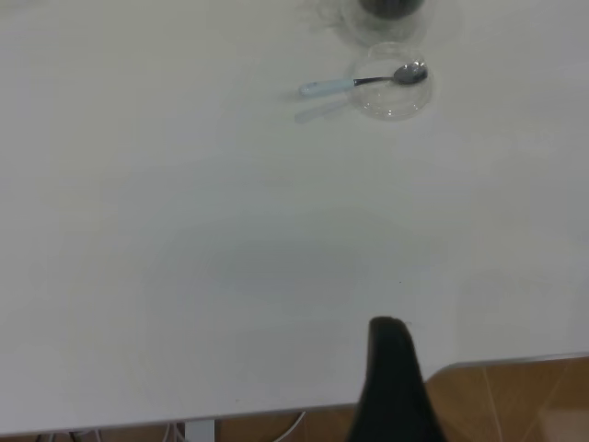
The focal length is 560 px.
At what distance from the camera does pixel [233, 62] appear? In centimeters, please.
59.1 centimeters.
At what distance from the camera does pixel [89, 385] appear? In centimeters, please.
45.2 centimeters.
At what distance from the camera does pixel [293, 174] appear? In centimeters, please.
53.3 centimeters.
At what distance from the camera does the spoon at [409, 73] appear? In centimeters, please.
57.6 centimeters.
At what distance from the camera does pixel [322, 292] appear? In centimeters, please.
48.3 centimeters.
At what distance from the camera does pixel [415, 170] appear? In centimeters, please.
53.2 centimeters.
